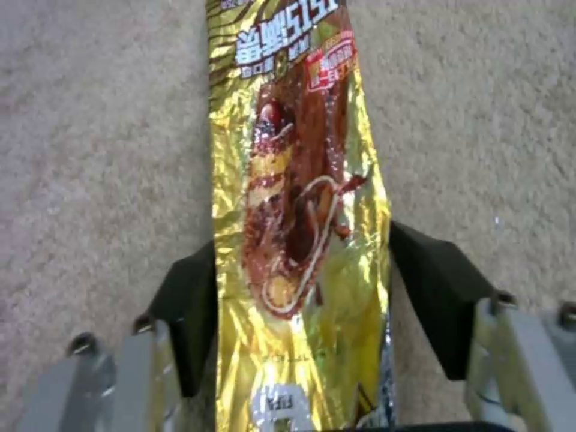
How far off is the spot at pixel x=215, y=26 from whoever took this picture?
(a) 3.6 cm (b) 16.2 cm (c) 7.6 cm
b

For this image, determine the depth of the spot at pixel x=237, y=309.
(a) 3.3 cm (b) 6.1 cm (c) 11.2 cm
c

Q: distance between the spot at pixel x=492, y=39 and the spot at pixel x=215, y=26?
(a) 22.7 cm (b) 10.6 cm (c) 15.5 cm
c

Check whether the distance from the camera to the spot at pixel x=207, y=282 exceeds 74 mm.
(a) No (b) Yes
b

